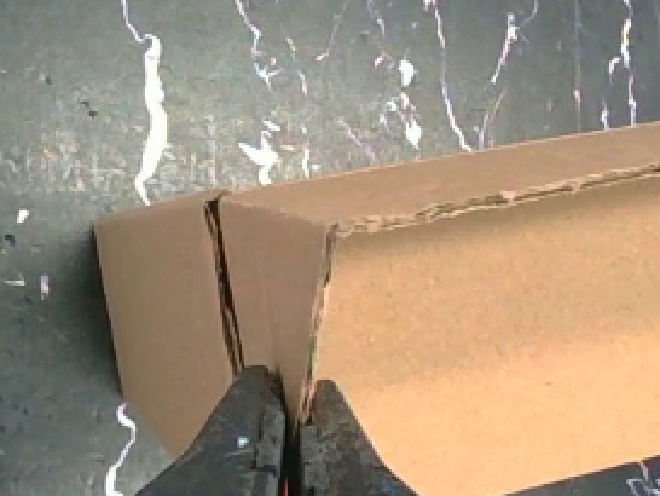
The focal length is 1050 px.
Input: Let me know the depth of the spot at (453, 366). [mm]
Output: 191
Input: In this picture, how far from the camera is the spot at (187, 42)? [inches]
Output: 14.0
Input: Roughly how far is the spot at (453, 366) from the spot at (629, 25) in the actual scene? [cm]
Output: 25.9
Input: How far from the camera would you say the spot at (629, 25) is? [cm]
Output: 40.7
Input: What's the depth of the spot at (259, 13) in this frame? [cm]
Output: 36.2
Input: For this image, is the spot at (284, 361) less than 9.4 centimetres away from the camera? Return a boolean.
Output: false
